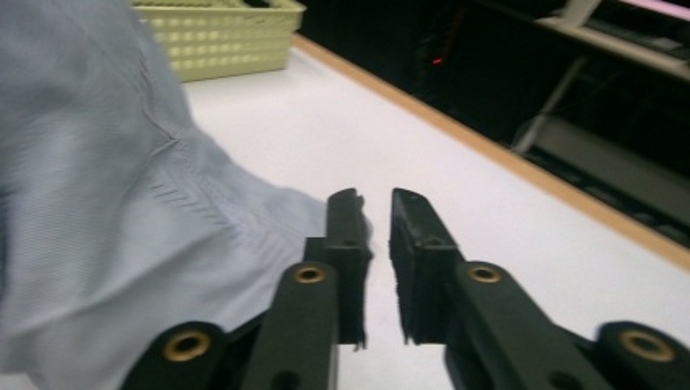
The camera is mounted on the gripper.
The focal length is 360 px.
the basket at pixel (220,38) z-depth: 40.2 cm
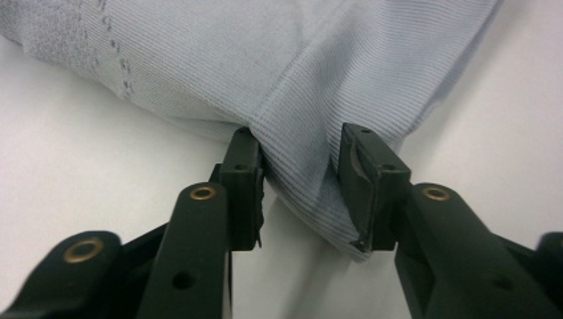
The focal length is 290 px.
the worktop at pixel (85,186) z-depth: 13.5 cm
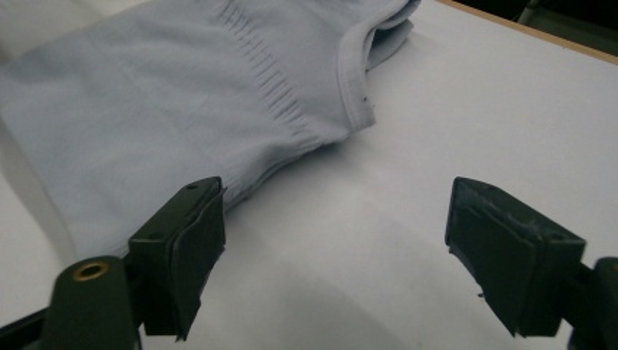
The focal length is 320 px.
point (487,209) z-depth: 8.0 cm
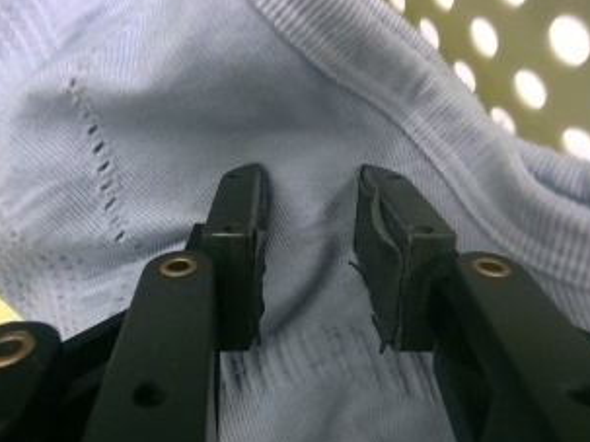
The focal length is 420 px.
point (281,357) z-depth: 11.2 cm
